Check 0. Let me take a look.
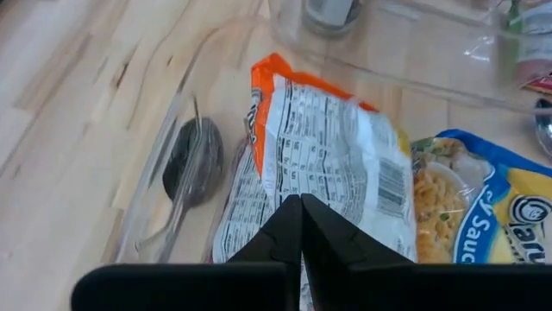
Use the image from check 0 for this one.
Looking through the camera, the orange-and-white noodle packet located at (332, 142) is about fourteen centimetres away.
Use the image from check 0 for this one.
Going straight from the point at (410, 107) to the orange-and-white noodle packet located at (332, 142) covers fifteen centimetres.
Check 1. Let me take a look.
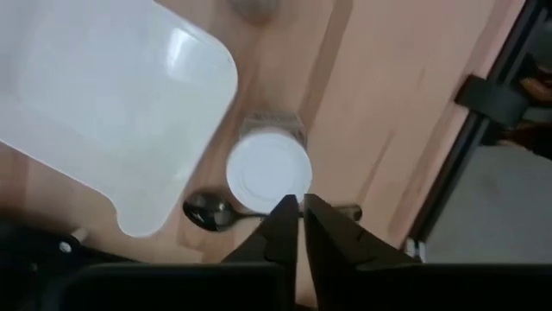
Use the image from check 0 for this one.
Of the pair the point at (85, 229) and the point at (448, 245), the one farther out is the point at (85, 229).
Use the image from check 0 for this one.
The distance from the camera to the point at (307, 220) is nine centimetres.
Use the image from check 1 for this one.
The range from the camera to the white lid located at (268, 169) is fifteen centimetres.
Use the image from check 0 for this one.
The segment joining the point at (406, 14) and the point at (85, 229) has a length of thirty-six centimetres.
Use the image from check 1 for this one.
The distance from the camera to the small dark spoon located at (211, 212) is twenty-six centimetres.
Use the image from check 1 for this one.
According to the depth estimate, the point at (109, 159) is twenty-four centimetres from the camera.
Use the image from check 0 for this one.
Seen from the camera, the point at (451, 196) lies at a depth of sixteen centimetres.
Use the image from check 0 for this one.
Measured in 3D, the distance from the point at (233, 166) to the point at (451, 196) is fifteen centimetres.
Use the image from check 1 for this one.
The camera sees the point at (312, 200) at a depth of ten centimetres.
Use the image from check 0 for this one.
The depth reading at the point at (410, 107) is twenty-six centimetres.
